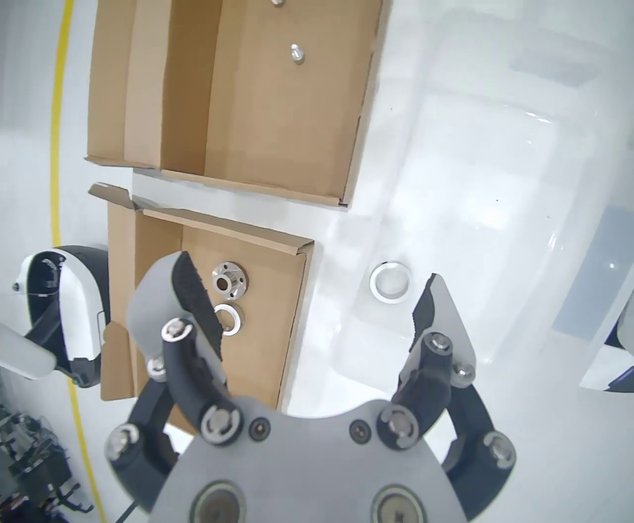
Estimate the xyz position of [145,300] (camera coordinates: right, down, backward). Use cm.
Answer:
(-6.0, 1.3, -8.5)

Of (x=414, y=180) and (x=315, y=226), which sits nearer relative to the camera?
(x=414, y=180)

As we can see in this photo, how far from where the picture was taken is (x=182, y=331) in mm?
80

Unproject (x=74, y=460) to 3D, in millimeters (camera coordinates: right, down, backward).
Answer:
(-2432, 2024, -2146)

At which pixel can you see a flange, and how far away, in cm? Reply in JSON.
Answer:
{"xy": [230, 281], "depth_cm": 32.0}

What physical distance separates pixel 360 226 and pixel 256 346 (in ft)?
0.76

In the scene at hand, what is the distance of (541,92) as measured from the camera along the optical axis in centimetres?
20.5

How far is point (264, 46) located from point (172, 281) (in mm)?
316

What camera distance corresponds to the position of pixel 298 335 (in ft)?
1.09

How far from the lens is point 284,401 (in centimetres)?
36.4

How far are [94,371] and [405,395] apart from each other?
1.59 meters

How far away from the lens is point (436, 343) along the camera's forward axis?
81mm

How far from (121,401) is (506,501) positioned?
226.9 centimetres

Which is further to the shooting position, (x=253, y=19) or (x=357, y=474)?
(x=253, y=19)

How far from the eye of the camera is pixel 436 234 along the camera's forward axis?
10.20 inches

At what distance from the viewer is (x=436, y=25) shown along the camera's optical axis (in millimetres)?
218

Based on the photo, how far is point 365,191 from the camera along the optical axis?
0.27 m

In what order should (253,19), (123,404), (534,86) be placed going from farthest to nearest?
1. (123,404)
2. (253,19)
3. (534,86)
